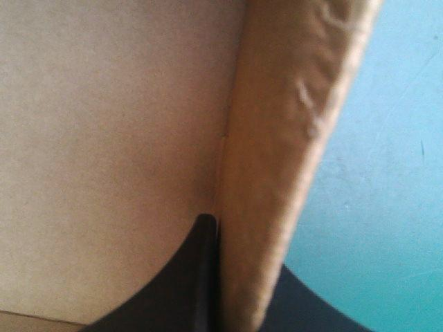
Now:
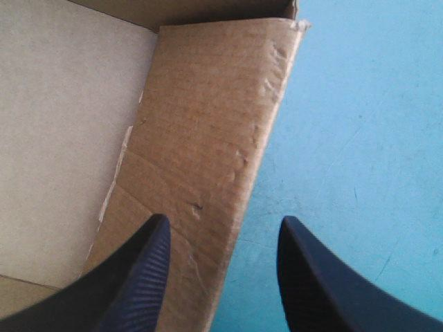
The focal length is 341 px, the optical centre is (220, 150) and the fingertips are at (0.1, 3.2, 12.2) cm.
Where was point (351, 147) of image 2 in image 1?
[419, 84]
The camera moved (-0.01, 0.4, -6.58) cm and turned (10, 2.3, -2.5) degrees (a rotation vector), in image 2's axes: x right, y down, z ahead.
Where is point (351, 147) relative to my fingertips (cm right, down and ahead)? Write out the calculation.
Same point in image 1: (419, 84)
Lens distortion: small
With the camera's turn undone = (419, 84) rotated by (-10, -2.3, 2.5) degrees = (399, 153)
Shift in x = 399 - 351 = 48 px
Pixels from centre = 399 - 220 = 179 px
Depth = (focal length * move right - pixels from centre * move ahead) / shift = (341 * (-0.01) - 179 * (-6.58)) / 48 = (-3.41 - (-1177.82)) / 48 = 1174.41 / 48 = 24.5 cm
Right of the camera = (x - centre x) * depth / focal length = (351 - 220) * 24.5 / 341 = 9.4 cm
Down from the camera = (y - centre y) * depth / focal length = (147 - 150) * 24.5 / 341 = -0.2 cm
From the fingertips = (right, down, depth) - fingertips = (9.4, -0.2, 24.5) - (0.1, 3.2, 12.2) = (9.3, -3.4, 12.3) cm
Between the fingers? no
